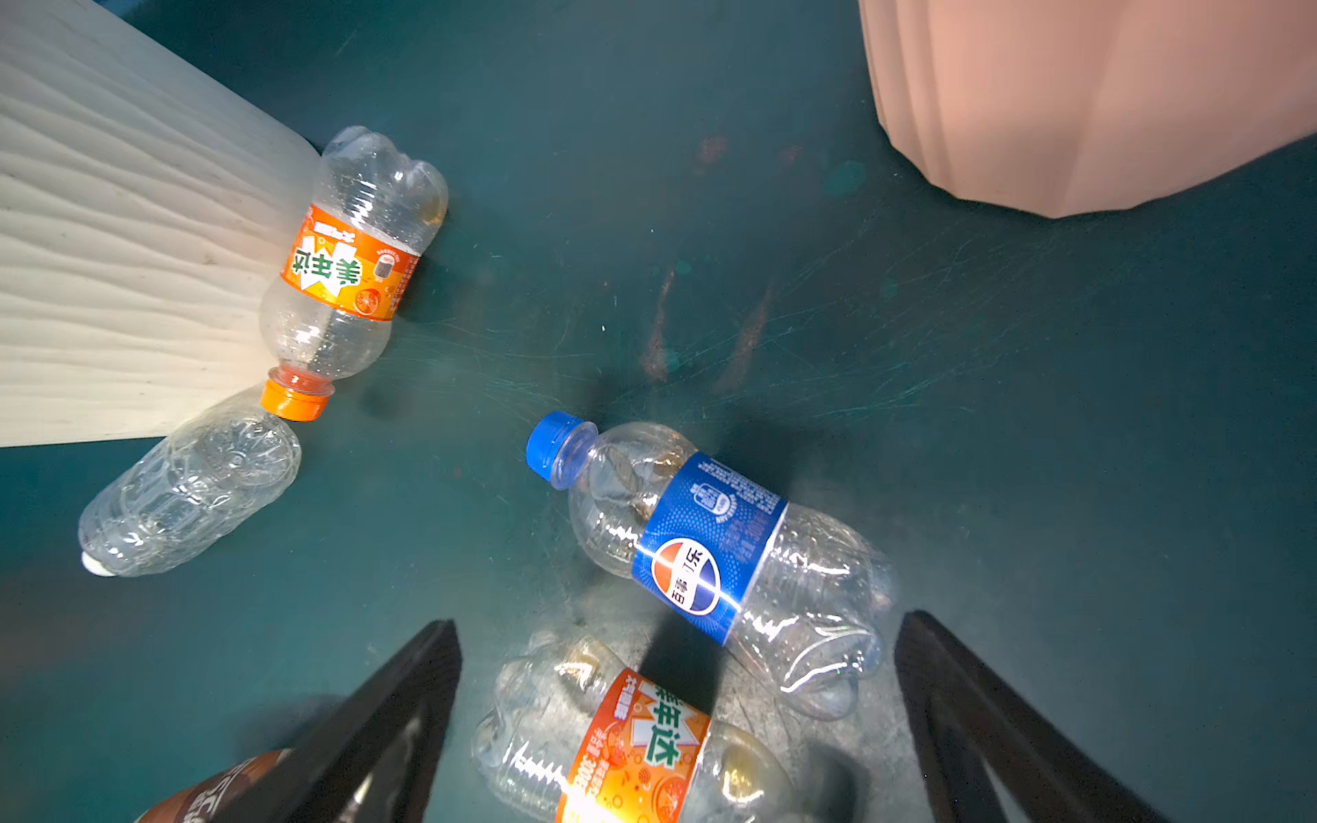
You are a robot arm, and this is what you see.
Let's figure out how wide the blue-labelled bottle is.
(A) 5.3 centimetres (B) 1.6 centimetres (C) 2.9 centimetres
(A) 5.3 centimetres
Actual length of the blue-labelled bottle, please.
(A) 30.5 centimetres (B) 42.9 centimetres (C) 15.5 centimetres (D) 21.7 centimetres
(C) 15.5 centimetres
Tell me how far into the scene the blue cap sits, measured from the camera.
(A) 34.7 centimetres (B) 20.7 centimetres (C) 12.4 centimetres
(B) 20.7 centimetres
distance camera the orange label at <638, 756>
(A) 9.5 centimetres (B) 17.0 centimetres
(B) 17.0 centimetres
